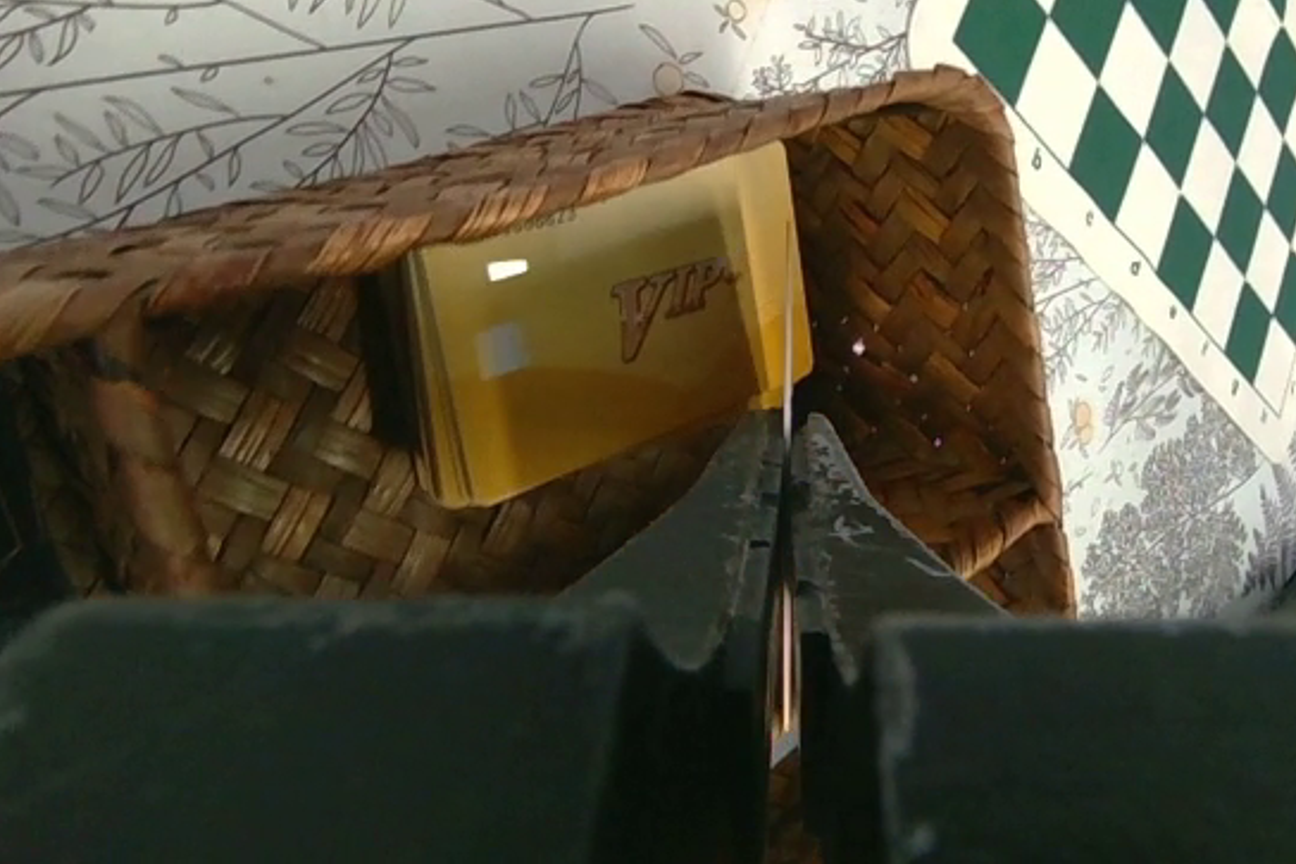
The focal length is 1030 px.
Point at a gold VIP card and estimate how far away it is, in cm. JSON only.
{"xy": [594, 332], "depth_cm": 19.4}
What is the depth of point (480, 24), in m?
0.204
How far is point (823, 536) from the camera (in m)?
0.095
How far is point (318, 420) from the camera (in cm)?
18.6
